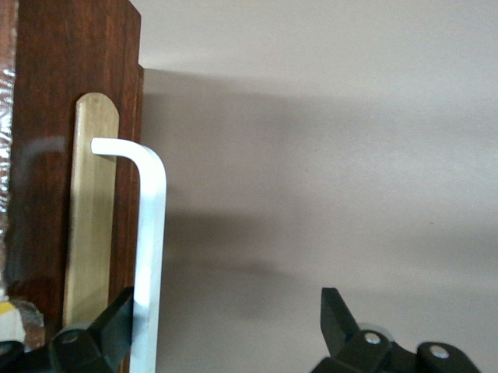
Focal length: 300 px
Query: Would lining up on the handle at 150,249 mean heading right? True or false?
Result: False.
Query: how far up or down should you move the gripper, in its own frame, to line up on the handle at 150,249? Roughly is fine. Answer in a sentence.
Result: Move 4 centimeters up.
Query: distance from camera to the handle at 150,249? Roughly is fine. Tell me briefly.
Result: Depth: 13 centimeters.
